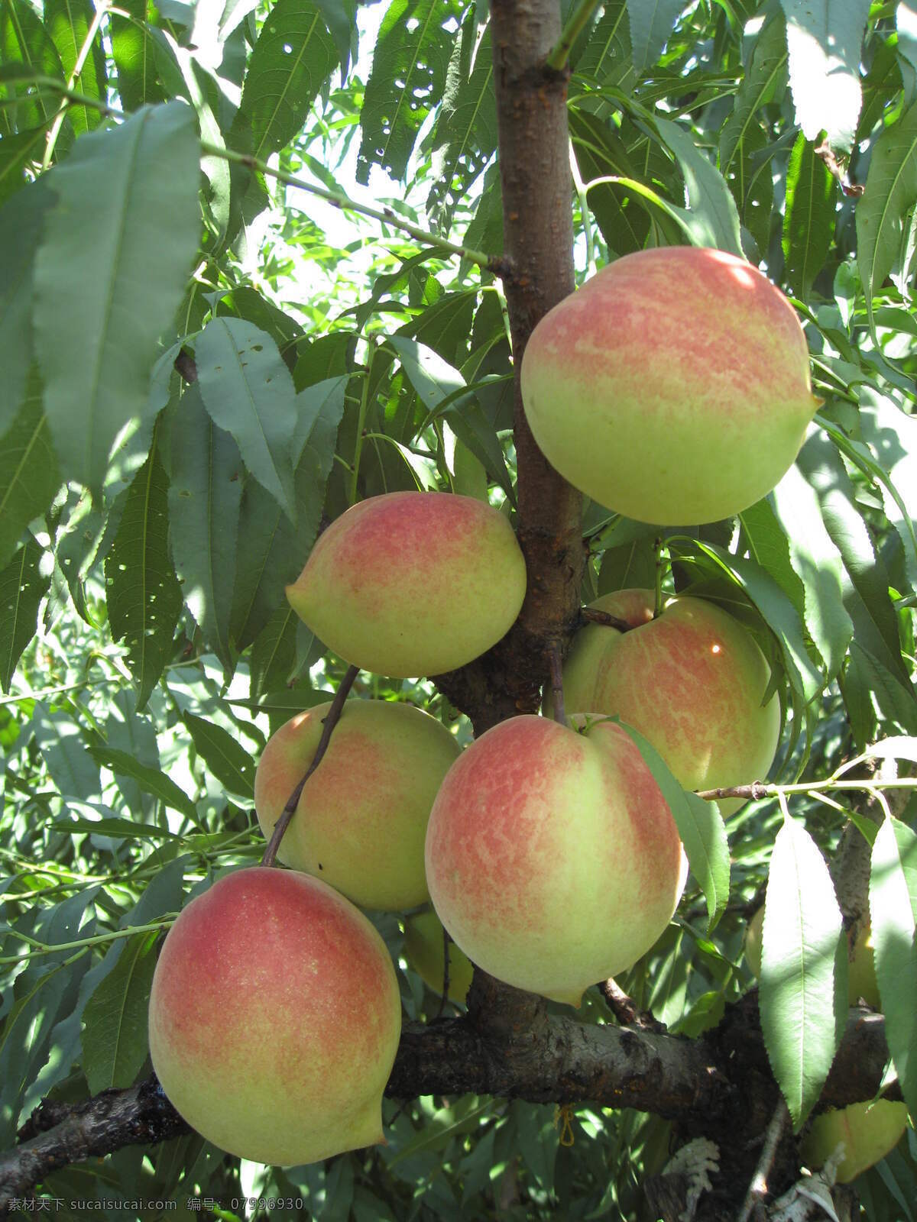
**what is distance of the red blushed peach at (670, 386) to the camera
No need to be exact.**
425 millimetres

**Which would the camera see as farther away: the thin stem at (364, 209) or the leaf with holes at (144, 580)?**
the leaf with holes

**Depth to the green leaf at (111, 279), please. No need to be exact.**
346 millimetres

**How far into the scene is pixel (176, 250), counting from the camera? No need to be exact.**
351 millimetres

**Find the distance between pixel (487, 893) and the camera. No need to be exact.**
465 millimetres

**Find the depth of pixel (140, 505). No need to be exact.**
568 millimetres

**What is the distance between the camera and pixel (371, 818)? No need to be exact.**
552 millimetres

